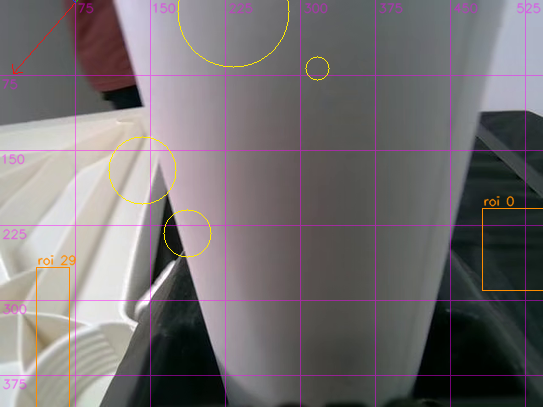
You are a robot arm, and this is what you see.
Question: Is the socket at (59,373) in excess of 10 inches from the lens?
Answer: No

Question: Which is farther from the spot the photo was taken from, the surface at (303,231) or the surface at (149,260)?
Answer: The surface at (149,260)

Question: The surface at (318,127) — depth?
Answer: 1.6 inches

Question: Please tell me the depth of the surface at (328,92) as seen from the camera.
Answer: 1.5 inches

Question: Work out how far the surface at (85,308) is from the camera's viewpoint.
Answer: 8.6 inches

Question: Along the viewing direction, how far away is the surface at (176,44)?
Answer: 1.6 inches

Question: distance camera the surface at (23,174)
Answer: 18.2 inches

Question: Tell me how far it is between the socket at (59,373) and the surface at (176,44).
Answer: 7.3 inches

